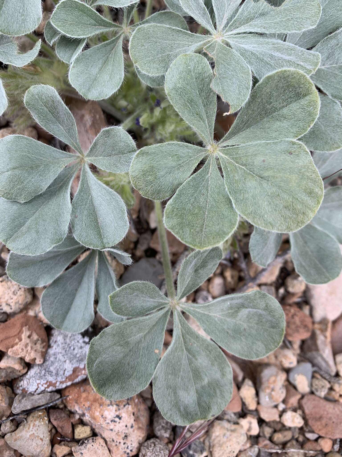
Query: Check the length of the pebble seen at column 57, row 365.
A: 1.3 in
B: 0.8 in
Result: A
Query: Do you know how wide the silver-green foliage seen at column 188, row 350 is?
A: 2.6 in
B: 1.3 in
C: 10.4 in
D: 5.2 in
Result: A
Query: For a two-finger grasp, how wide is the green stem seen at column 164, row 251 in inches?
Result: 0.1 in
